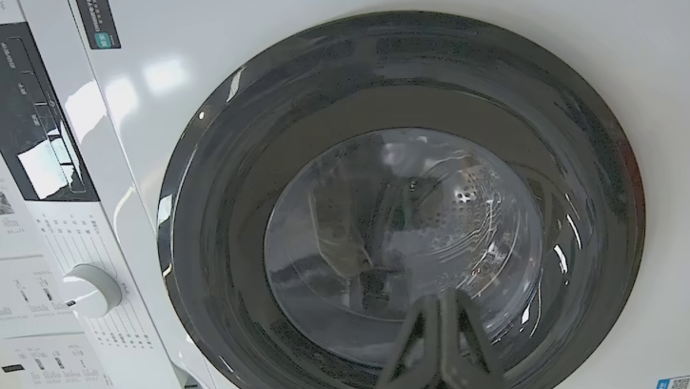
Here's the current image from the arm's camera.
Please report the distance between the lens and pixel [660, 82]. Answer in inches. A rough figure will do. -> Roughly 15 in.
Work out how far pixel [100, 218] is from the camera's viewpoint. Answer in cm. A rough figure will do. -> Roughly 50 cm.
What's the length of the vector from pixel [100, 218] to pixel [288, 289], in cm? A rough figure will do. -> Roughly 19 cm.
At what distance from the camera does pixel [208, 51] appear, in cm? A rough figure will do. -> Roughly 41 cm.
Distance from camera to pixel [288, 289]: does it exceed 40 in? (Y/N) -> N.
